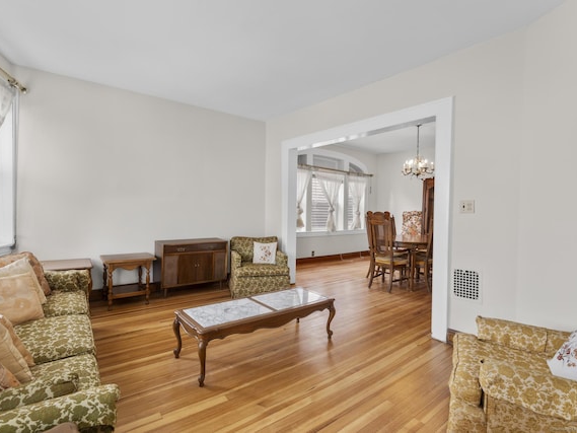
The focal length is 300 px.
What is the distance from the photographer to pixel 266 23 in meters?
2.48

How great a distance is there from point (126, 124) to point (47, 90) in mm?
877

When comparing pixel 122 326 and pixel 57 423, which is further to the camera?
pixel 122 326

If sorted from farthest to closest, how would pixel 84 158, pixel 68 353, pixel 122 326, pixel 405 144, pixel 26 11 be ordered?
pixel 405 144 → pixel 84 158 → pixel 122 326 → pixel 26 11 → pixel 68 353

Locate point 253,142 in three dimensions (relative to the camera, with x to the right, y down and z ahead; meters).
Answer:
(-0.63, -1.31, 5.21)

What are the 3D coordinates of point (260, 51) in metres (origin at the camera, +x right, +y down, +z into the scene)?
(-0.28, -1.63, 2.91)

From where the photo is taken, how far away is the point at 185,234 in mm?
4511

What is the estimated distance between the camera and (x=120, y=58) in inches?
120

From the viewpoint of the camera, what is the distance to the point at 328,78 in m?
3.52

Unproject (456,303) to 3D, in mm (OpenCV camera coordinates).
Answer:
(1611, 837, 2896)

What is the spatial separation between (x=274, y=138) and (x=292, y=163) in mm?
638

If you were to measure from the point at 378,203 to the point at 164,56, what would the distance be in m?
6.75

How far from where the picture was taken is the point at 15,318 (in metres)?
1.96

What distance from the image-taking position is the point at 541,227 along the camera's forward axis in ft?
7.98

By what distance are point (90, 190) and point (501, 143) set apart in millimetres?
4535

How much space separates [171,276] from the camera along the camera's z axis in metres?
4.01

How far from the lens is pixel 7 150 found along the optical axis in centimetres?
319

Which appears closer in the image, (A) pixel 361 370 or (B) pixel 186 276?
(A) pixel 361 370

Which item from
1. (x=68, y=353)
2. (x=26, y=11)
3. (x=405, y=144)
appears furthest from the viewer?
(x=405, y=144)

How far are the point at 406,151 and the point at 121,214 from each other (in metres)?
6.78

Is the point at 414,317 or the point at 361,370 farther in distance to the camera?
the point at 414,317

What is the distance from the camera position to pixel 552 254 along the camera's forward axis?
93.3 inches

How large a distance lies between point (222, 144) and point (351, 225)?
4.43 meters
